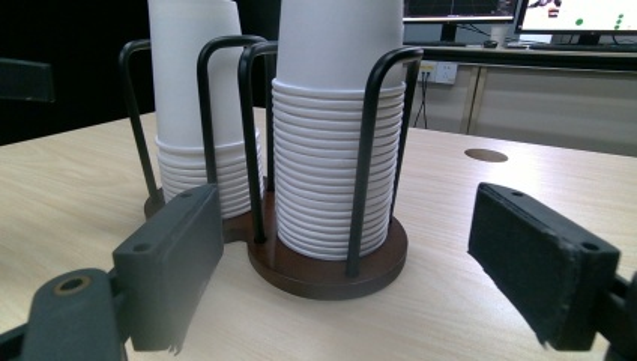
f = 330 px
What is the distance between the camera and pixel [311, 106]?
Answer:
15.8 cm
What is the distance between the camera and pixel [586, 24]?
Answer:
145.9 cm
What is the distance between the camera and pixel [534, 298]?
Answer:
6.3 cm
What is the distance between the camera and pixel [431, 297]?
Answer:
18.5 cm
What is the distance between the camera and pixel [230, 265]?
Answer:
20.7 cm
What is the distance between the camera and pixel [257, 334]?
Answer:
16.0 cm
